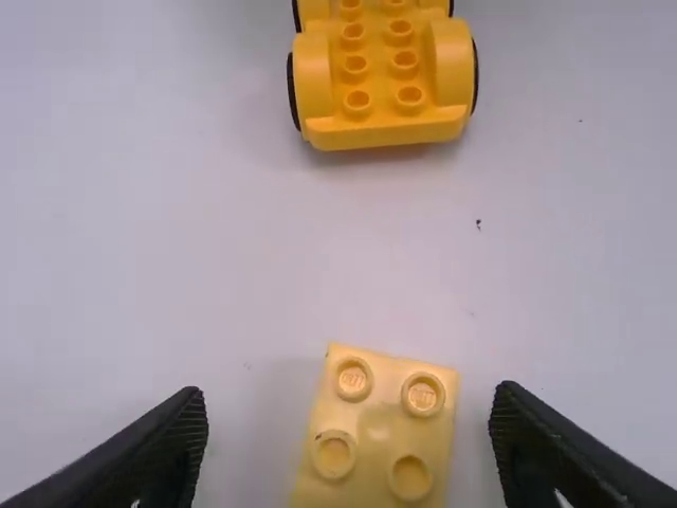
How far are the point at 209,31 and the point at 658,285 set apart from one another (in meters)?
0.20

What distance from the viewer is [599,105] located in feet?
0.49

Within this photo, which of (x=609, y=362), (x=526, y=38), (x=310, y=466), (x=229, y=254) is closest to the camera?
(x=310, y=466)

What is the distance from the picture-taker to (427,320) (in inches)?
4.79

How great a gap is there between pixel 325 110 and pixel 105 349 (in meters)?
0.10

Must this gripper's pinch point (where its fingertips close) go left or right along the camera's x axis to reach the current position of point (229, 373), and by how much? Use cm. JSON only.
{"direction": "left", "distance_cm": 3.5}

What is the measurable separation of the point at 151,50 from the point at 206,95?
0.04 metres

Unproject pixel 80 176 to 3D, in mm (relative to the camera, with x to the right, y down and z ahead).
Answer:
(-101, -31, 155)

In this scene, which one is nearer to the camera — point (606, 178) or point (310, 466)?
point (310, 466)

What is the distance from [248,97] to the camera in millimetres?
165

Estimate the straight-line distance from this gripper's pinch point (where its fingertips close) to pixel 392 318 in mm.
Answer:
35

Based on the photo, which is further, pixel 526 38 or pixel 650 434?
pixel 526 38

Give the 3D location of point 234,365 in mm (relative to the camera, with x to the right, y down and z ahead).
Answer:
(-33, 31, 120)

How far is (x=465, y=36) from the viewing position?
125mm

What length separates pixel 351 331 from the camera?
122mm

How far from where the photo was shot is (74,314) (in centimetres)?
13.1

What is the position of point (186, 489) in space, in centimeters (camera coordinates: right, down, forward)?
(-3.3, 4.7, 8.3)

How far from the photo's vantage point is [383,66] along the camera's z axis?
0.14 metres

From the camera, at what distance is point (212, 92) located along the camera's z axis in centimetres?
16.8

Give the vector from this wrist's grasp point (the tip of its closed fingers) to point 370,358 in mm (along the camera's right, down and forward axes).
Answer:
(5, -10, 5)

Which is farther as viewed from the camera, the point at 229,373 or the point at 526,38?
the point at 526,38

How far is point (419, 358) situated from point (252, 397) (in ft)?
0.16

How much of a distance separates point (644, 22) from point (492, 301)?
140 millimetres

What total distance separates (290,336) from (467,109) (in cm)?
8.9

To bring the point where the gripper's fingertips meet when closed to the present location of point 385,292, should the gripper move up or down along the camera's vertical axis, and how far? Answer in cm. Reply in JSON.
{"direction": "up", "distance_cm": 2.4}

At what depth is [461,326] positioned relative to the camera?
120mm

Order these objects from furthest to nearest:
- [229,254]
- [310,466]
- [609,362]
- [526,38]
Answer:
[526,38], [229,254], [609,362], [310,466]
